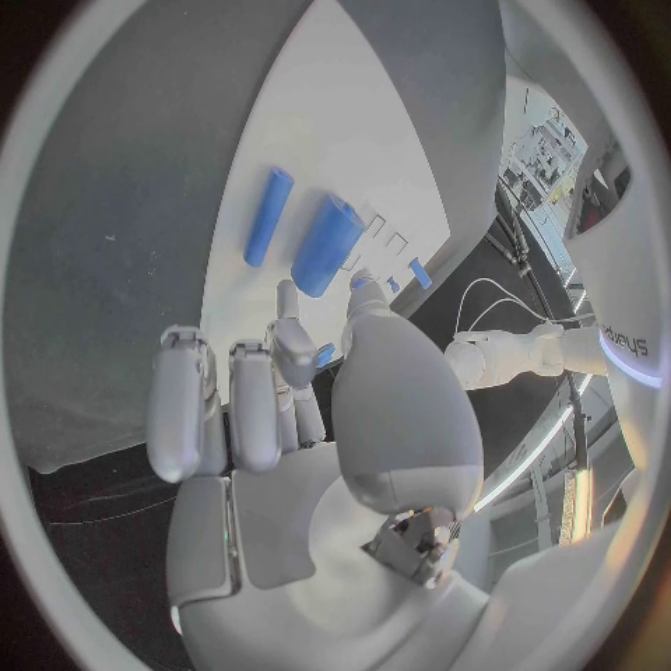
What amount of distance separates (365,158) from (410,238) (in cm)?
14.7

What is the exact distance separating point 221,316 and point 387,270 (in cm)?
22.0

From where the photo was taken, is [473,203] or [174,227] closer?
[174,227]

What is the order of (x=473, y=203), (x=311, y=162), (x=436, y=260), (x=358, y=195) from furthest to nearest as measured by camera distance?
1. (x=436, y=260)
2. (x=473, y=203)
3. (x=358, y=195)
4. (x=311, y=162)

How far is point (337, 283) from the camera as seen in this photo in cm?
21.8

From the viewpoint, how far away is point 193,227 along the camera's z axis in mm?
87

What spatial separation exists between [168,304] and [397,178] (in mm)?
202

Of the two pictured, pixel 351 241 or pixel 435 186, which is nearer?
pixel 351 241

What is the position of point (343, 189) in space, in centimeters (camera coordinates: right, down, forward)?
(1.0, -8.5, 12.2)

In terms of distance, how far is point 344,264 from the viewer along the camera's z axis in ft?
0.59

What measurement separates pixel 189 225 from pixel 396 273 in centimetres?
27.9

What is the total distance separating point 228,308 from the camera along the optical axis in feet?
0.48

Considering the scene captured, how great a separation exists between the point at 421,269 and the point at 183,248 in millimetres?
299

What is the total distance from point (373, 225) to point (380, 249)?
1.18 inches

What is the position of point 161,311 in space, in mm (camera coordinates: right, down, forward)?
(-124, -15, 108)

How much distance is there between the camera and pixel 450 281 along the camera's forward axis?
65.8cm

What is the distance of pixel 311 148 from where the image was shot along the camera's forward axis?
8.8cm

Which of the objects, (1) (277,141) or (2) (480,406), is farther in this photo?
(2) (480,406)

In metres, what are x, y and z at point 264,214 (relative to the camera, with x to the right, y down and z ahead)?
(-0.035, -0.053, 0.092)

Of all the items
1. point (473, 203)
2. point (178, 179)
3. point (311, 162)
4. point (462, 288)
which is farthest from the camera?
point (462, 288)

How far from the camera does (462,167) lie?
6.67 inches

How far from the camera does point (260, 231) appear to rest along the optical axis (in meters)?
0.10

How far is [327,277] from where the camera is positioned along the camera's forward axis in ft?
0.45
